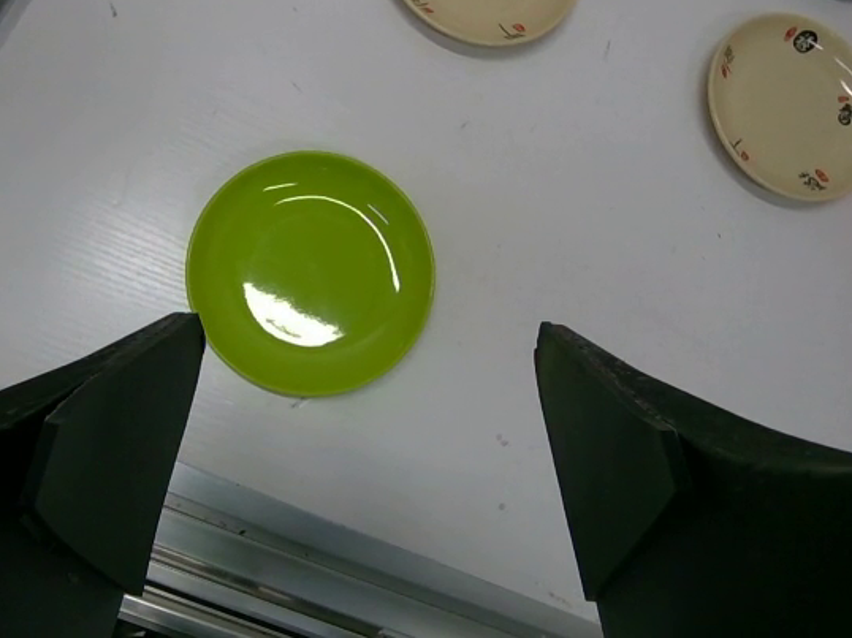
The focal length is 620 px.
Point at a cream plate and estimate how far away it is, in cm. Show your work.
Position in the image: (795, 111)
Endpoints: (750, 23), (841, 195)
Size in pixels = sqrt((841 - 750)**2 + (195 - 23)**2) = 195 px
Physical size ~ 15.0 cm
Depth = focal length * physical size / size in pixels = 620 * 15.0 / 195 = 47.7 cm
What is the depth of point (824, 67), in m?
0.491
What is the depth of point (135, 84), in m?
0.394
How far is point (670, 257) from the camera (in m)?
0.440
